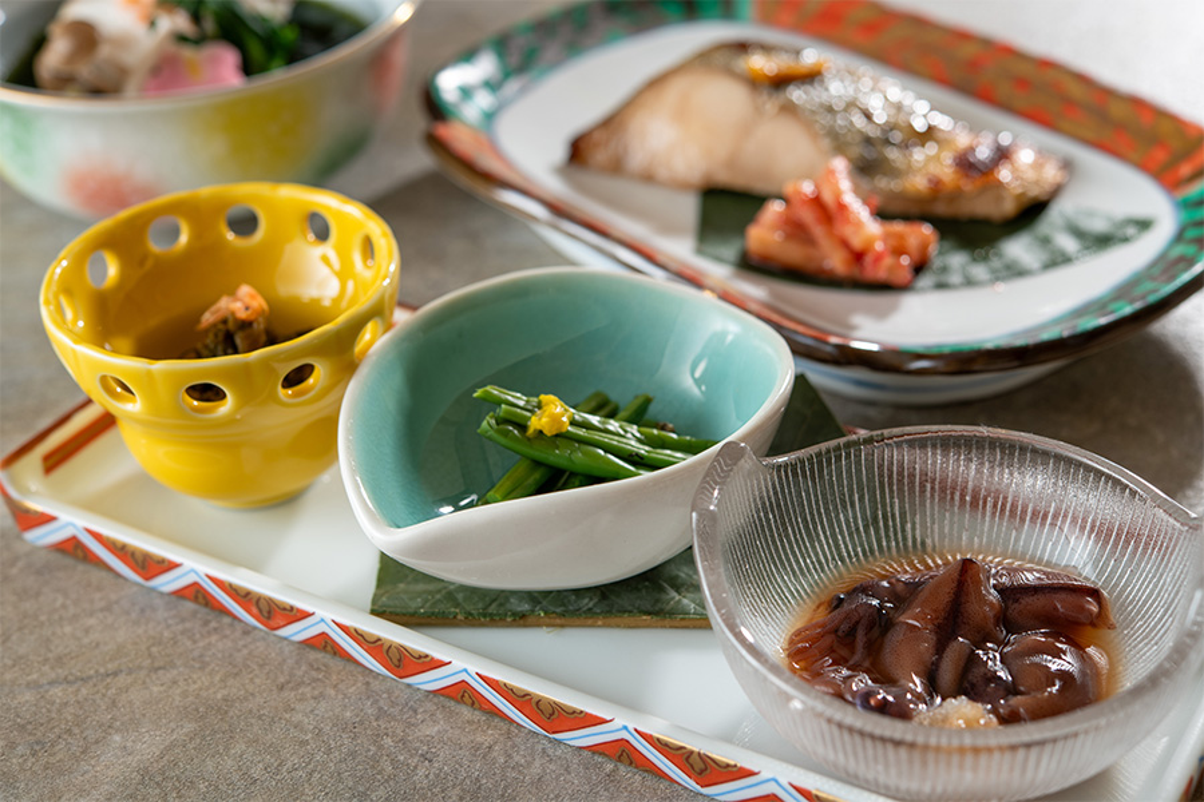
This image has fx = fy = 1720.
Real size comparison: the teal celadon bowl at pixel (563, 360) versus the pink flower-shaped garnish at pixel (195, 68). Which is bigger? teal celadon bowl
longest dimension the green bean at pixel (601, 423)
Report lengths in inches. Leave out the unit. 1.7
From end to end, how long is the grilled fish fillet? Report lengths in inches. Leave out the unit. 5.2
